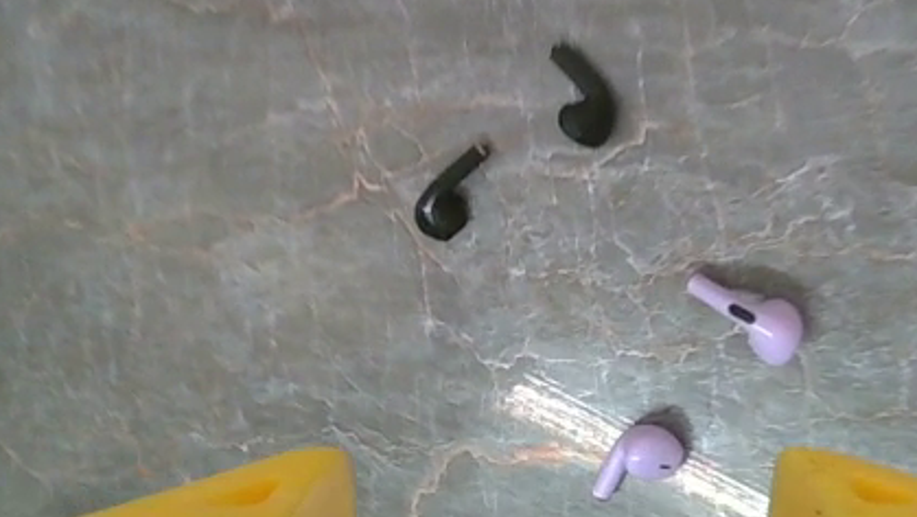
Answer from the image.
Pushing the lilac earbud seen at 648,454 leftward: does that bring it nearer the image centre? yes
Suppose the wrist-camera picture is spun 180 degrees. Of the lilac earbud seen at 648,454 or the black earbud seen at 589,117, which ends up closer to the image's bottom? the black earbud
